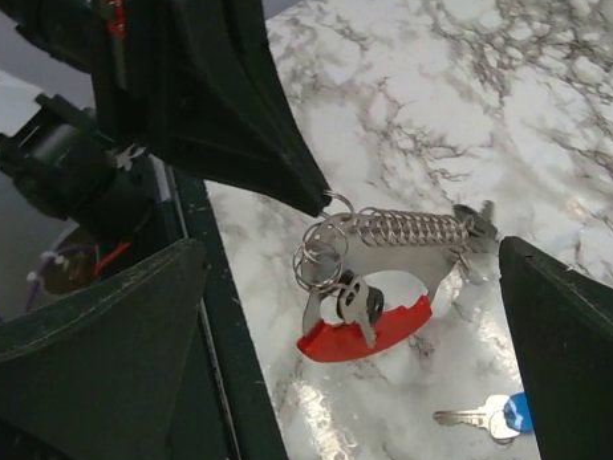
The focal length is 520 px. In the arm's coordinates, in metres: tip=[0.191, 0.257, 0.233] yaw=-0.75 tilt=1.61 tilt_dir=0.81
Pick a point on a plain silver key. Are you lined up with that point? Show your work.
Plain silver key: at (488, 418)
Going straight down, the gripper lands at: (468, 458)
Error right in the image ≈ 0.016 m
Error up in the image ≈ 0.021 m
Image right, in the arm's axes = (cos(yaw), sin(yaw)) = (cos(-0.75), sin(-0.75)) = (0.732, -0.682)
Image up, in the arm's axes = (-sin(yaw), cos(yaw)) = (0.682, 0.732)
Move = error right * image right + error up * image up = 0.016 * (0.732, -0.682) + 0.021 * (0.682, 0.732) = (0.026, 0.004) m
New position = tip + move = (0.191, 0.257) + (0.026, 0.004) = (0.217, 0.261) m
Length of the move = sqrt(0.026^2 + 0.004^2) = 0.026 m
Lined up (within 0.02 m)? 0.026 >= 0.02, so no
